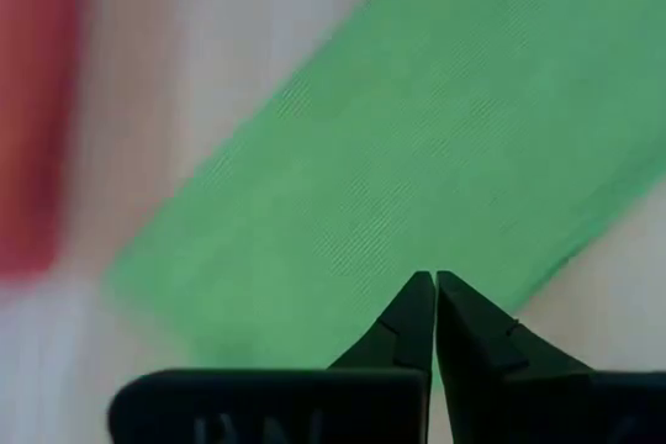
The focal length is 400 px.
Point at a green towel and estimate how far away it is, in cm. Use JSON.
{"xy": [469, 133], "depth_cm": 19.1}
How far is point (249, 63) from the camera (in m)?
0.21
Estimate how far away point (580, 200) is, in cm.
18.0
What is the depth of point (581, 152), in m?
0.18
